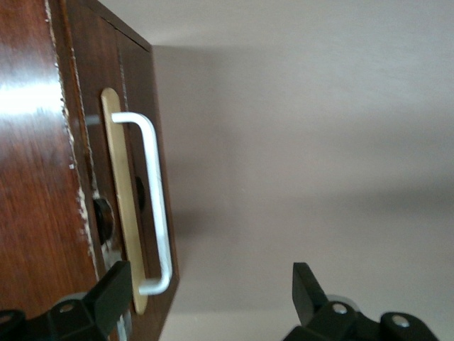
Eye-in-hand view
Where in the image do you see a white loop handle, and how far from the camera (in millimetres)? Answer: (154, 206), 237 mm
